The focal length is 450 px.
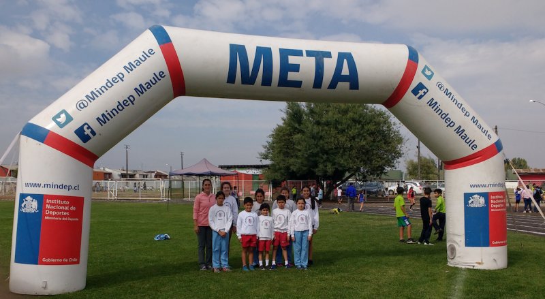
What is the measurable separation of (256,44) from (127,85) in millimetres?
2168

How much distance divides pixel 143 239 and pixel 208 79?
7.18 m

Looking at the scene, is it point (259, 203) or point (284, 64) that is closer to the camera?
point (284, 64)

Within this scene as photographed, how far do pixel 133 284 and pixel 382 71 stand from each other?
550 centimetres

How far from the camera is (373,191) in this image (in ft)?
126

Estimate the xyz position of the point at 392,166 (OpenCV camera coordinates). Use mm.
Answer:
(9501, 1346, 35438)

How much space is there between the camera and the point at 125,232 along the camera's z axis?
47.2ft

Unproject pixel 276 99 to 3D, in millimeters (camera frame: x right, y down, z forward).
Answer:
(78, -877, 7910)

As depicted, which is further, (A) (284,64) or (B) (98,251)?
(B) (98,251)

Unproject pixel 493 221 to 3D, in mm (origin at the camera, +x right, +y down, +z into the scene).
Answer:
(4089, 1323, 8297)

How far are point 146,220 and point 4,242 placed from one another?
7052 mm

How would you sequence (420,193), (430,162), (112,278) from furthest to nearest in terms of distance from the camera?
(430,162)
(420,193)
(112,278)

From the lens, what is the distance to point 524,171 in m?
57.5

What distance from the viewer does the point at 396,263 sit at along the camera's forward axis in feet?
29.2

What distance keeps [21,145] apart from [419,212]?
19653mm

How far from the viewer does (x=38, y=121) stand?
651 cm

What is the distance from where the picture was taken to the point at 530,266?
8.54 meters

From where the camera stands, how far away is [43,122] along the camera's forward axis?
648 cm

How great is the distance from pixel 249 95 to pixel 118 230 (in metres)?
9.40

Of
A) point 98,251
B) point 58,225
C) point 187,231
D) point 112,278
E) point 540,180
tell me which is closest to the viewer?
point 58,225

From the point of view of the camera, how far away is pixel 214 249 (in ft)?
26.9

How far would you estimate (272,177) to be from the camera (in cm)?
3825
